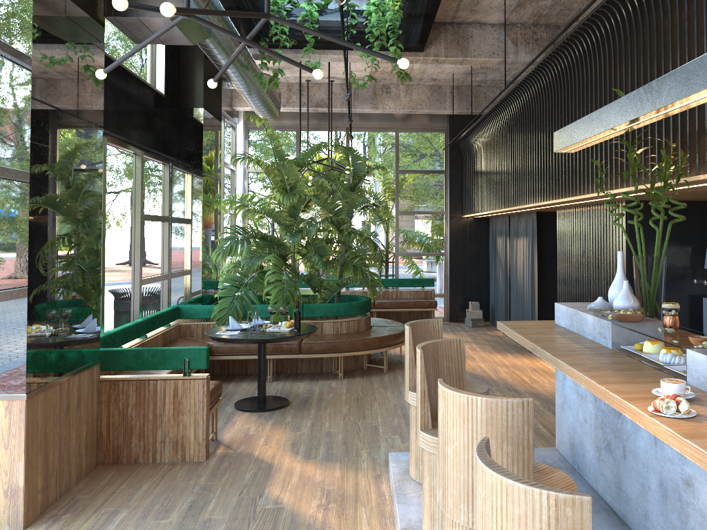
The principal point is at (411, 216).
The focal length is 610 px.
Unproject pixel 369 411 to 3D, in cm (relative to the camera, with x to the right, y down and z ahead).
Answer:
(-41, 188, 589)

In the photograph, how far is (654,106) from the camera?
300 cm

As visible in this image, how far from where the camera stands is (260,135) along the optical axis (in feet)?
38.9

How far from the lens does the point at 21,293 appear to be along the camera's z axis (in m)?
3.58

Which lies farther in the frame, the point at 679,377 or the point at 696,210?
the point at 696,210

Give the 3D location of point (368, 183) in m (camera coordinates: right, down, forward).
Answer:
(-0.86, -0.63, 12.02)

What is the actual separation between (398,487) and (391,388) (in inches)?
119

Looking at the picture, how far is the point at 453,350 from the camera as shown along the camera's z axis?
344cm

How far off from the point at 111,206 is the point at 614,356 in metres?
4.82

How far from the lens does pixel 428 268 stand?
12069 mm

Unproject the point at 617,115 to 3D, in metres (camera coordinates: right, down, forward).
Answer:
(1.15, -0.56, 3.43)

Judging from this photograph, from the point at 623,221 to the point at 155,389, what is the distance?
4360 millimetres

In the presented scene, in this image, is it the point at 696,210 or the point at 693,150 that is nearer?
the point at 693,150

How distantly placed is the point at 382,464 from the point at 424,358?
171cm

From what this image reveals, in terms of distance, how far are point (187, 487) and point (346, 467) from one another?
3.58 feet

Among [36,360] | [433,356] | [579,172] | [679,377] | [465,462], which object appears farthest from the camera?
[579,172]

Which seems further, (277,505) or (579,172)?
(579,172)

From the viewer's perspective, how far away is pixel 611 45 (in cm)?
503

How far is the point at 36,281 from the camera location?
3.68 meters

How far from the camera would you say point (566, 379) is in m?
4.26

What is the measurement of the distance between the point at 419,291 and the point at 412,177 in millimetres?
2235

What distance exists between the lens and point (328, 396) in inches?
254

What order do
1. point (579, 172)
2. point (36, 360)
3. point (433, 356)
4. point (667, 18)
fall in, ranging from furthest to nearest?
1. point (579, 172)
2. point (667, 18)
3. point (36, 360)
4. point (433, 356)
